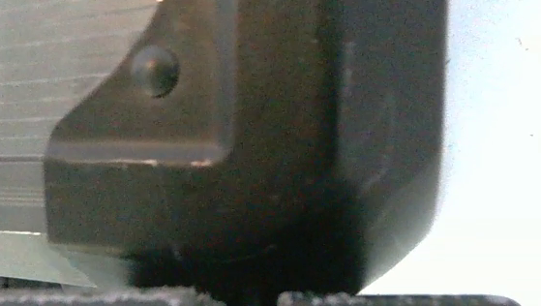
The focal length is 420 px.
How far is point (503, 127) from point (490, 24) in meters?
0.031

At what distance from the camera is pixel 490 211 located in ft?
0.427

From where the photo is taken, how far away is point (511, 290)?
0.129 m

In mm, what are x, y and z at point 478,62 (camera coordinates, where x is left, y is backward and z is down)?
(-63, -130, -27)

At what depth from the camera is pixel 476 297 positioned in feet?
0.114

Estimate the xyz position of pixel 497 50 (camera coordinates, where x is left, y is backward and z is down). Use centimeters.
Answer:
(-6.8, -12.8, -3.1)

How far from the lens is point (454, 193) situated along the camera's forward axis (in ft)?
0.436

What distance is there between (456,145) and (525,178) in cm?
2.2

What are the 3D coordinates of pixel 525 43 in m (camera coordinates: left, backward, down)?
(-0.075, -0.126, -0.032)

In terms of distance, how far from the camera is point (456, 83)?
0.431ft

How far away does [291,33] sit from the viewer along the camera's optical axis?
2.46 inches

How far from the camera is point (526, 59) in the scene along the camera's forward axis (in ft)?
0.414

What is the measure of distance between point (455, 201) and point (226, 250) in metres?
0.093

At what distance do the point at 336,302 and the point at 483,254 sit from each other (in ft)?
0.383

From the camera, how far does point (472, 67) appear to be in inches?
5.12

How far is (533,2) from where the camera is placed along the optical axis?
0.125 meters
